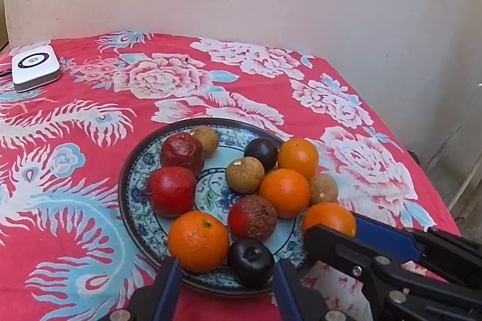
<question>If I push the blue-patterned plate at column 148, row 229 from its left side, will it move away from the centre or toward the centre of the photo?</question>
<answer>toward the centre</answer>
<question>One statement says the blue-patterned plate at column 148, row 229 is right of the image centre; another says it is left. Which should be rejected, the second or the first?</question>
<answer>the first</answer>
